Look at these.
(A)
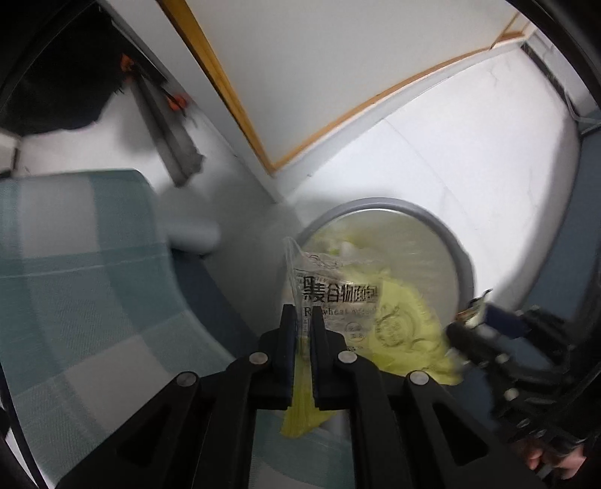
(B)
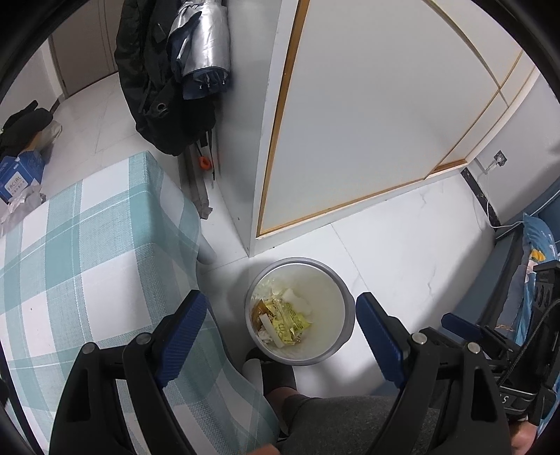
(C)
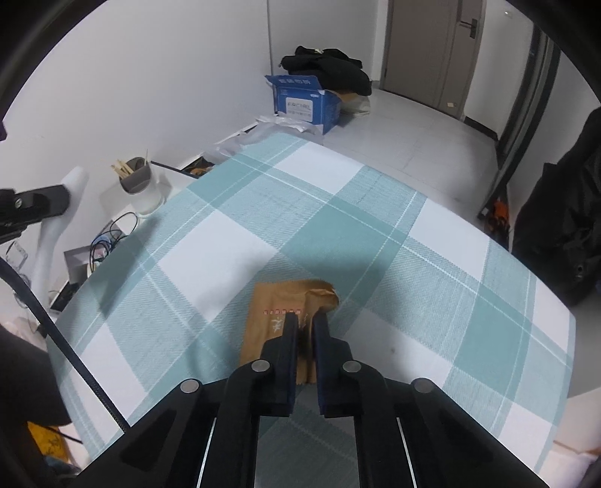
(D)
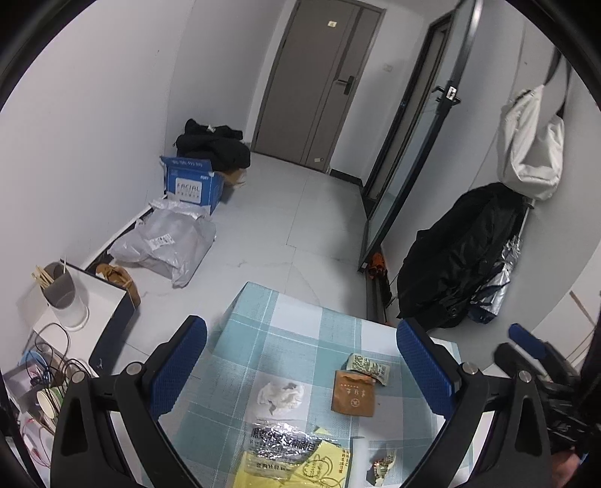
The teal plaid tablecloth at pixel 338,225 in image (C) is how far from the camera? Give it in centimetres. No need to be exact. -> Roughly 18 centimeters from the viewpoint.
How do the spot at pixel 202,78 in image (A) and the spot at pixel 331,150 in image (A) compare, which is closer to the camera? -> The spot at pixel 202,78 in image (A) sits closer.
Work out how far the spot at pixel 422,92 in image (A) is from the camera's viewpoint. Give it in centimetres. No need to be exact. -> The depth is 39 centimeters.
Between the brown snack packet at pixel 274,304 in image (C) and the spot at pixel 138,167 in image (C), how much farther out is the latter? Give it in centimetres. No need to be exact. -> Looks like 42 centimeters.
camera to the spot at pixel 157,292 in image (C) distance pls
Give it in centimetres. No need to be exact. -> The camera is 15 centimeters from the spot at pixel 157,292 in image (C).
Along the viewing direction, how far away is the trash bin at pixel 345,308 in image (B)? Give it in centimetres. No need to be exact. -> 39 centimeters or so.
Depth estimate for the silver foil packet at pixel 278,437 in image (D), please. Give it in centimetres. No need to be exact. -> It's roughly 20 centimeters from the lens.
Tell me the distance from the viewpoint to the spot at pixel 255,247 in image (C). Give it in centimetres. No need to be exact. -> Depth: 17 centimeters.
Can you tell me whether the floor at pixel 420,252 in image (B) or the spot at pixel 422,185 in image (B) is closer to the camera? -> The floor at pixel 420,252 in image (B) is the nearer one.
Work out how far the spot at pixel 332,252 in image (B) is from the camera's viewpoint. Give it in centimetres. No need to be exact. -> 67 centimeters, roughly.
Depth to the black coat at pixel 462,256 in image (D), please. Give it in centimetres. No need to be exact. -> 43 centimeters.
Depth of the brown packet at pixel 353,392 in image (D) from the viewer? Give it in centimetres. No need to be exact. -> 27 centimeters.
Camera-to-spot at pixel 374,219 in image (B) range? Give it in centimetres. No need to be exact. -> The depth is 75 centimeters.
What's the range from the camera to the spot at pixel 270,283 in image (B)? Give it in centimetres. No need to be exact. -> I'd say 46 centimeters.
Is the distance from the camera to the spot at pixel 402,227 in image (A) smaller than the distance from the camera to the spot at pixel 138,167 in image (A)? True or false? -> True.
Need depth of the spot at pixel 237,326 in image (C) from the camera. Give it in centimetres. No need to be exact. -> Close to 14 centimeters.
